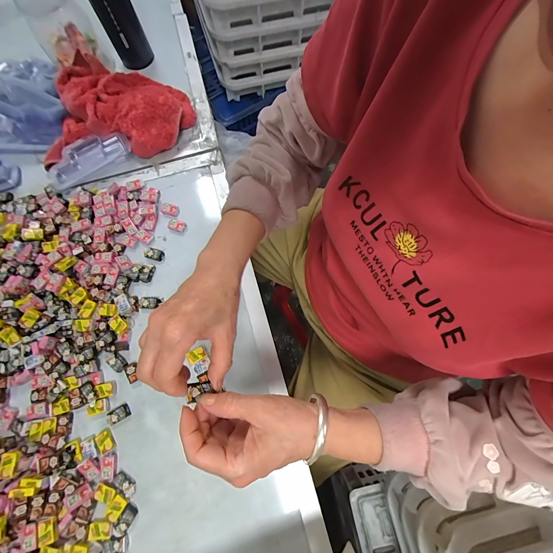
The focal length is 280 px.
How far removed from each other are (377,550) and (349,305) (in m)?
0.502

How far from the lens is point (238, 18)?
62.4 cm

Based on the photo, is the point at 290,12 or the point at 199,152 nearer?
the point at 199,152

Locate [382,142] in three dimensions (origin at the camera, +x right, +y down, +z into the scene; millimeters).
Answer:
(80, -100, 211)

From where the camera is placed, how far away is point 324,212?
0.999 ft

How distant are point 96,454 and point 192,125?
1.733 feet

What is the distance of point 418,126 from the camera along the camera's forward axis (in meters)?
0.187

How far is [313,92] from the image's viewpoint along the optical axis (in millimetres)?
261

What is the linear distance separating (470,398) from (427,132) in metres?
0.257

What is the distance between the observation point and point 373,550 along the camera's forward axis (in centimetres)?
51.8

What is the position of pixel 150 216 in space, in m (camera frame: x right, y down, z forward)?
(-0.204, -0.097, 0.456)

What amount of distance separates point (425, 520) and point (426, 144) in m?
0.459

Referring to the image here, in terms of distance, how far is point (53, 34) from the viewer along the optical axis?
0.519 meters

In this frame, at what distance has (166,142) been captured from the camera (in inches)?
18.85

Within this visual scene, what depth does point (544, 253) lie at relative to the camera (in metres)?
0.154

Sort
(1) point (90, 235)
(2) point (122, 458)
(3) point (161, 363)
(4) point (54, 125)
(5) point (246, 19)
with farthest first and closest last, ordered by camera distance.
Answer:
(5) point (246, 19) > (4) point (54, 125) > (1) point (90, 235) > (2) point (122, 458) > (3) point (161, 363)

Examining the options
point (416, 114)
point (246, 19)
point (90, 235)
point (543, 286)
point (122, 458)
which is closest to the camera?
point (543, 286)

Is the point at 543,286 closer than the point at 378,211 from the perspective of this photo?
Yes

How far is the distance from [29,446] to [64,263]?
0.790ft

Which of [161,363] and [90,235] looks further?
[90,235]

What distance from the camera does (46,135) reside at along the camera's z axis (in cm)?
50.6

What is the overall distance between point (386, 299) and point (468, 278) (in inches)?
2.99

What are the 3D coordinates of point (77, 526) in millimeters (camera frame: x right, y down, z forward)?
(-239, 301, 339)
